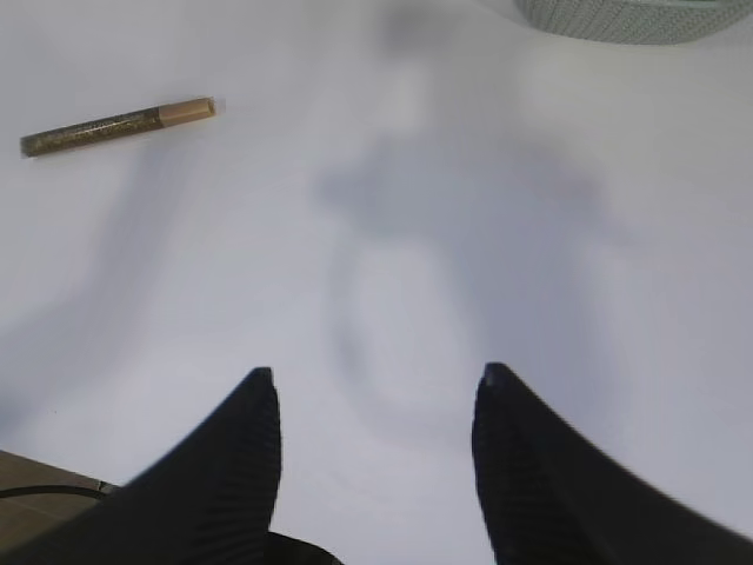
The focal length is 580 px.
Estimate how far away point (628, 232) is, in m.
0.355
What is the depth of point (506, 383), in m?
0.108
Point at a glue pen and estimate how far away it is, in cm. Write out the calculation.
Location: (118, 126)
Opposite edges: (20, 149), (215, 105)
Span in the image = √((215 − 20)² + (149 − 105)²) = 200 px
Real span ≈ 13.2 cm
Depth = focal length × real span / span in the image = 580 × 13.2 / 200 = 38.3 cm
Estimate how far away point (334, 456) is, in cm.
35.8
